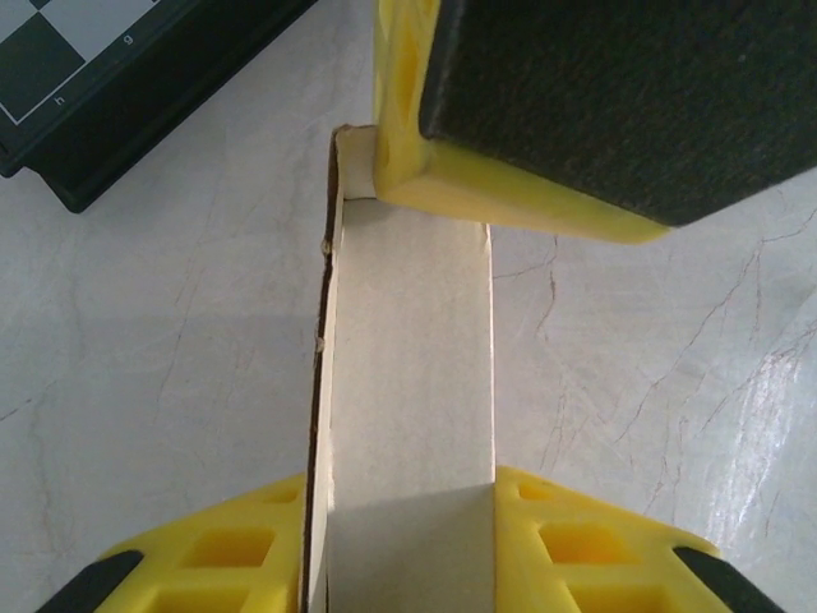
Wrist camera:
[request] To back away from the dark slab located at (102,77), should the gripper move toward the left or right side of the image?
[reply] Right.
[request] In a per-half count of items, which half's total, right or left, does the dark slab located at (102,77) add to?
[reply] Left.
